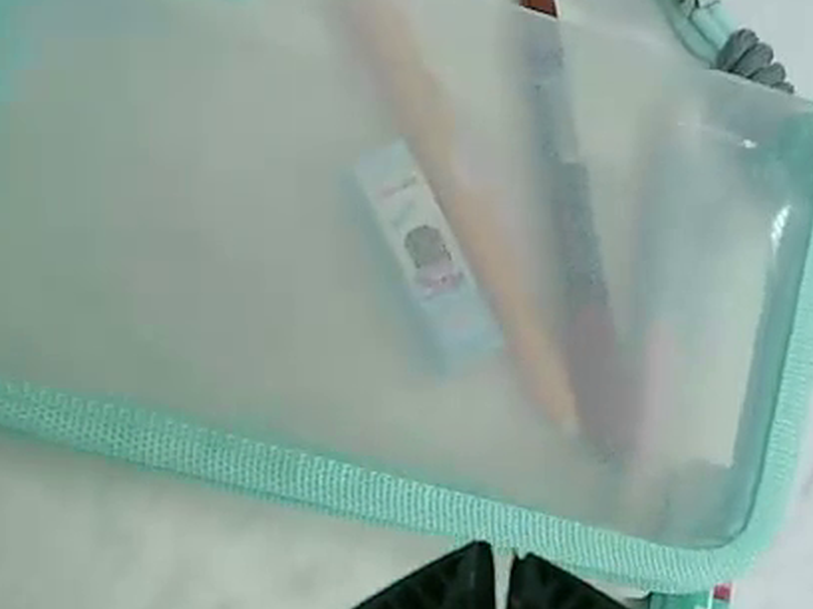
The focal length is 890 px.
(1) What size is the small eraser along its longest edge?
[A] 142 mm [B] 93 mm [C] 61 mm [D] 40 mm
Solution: C
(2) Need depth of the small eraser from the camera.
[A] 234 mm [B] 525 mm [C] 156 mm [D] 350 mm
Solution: A
